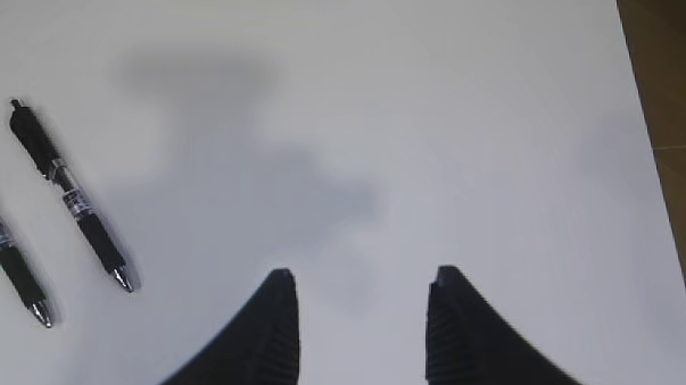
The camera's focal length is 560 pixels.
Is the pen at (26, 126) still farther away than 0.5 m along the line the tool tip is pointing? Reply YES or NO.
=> NO.
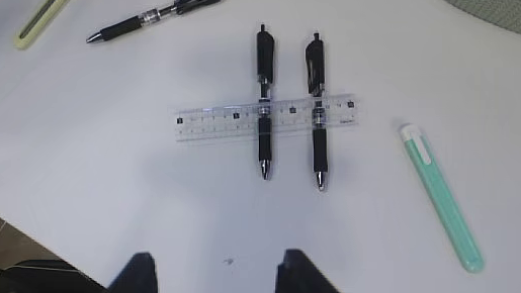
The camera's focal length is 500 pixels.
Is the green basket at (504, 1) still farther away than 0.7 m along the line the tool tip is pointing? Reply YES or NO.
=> NO.
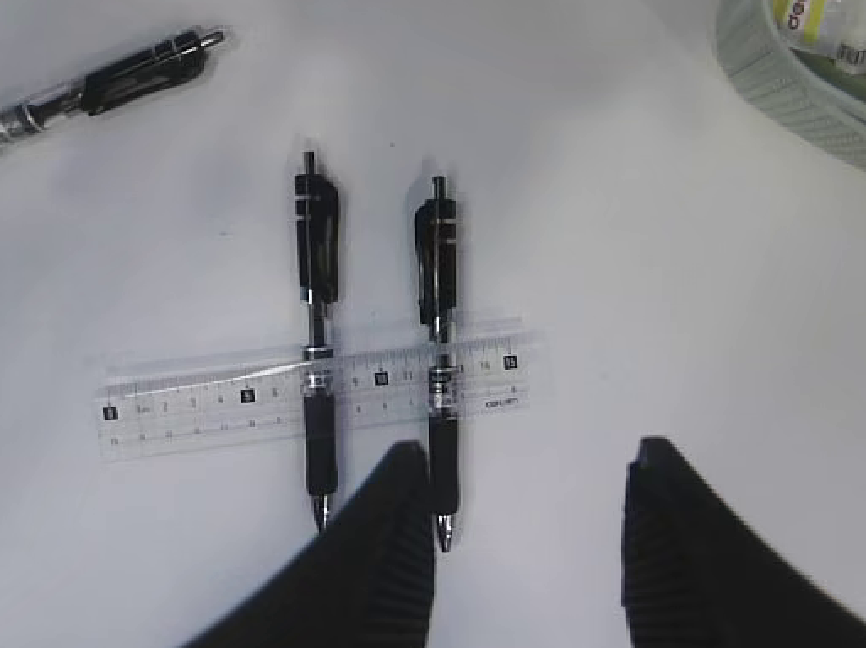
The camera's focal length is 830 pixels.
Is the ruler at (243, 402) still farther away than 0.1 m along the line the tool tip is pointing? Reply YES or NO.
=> YES.
